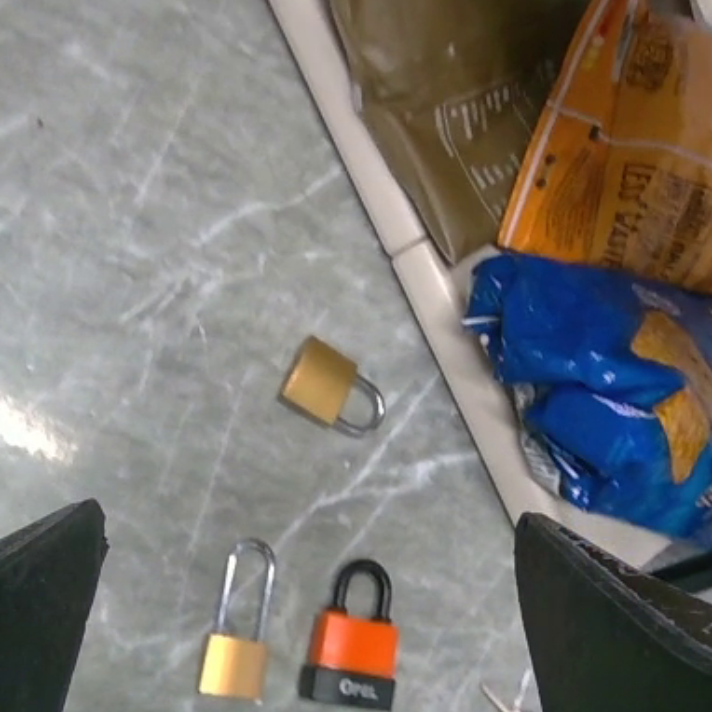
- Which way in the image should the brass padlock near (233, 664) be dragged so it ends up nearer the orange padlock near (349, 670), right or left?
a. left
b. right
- b. right
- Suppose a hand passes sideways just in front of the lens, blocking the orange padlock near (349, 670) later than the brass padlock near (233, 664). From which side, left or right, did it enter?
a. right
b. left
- b. left
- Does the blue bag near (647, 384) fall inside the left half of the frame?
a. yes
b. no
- b. no
